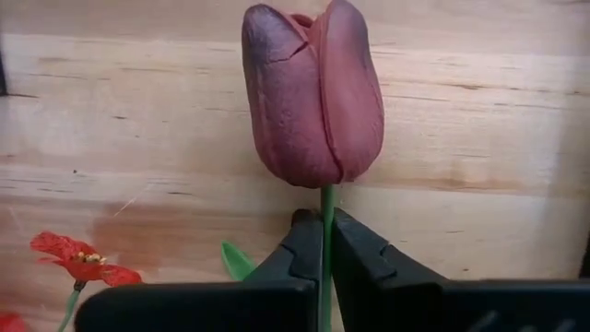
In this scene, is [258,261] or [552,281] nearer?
[552,281]

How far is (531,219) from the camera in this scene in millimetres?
100

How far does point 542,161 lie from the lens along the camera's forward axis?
9.6 cm

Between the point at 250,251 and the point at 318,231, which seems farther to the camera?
the point at 250,251

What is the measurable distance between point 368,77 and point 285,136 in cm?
2.6

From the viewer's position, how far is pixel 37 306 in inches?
4.53

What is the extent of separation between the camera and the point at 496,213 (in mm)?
100

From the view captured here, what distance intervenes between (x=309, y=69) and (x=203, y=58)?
4.3 centimetres

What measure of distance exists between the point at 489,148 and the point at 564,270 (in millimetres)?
53

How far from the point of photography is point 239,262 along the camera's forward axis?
107 millimetres

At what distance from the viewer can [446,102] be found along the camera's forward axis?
0.094 m

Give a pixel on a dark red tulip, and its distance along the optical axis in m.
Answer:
[313, 92], 0.071 m

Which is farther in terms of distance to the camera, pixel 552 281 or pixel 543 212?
pixel 543 212

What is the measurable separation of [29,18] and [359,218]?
0.126m

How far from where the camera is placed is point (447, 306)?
0.036 meters

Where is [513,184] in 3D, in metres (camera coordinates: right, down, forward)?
(0.071, 0.006, 0.098)

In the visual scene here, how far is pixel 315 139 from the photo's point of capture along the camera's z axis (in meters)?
0.072

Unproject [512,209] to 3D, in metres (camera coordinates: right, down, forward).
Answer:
(0.071, 0.015, 0.100)
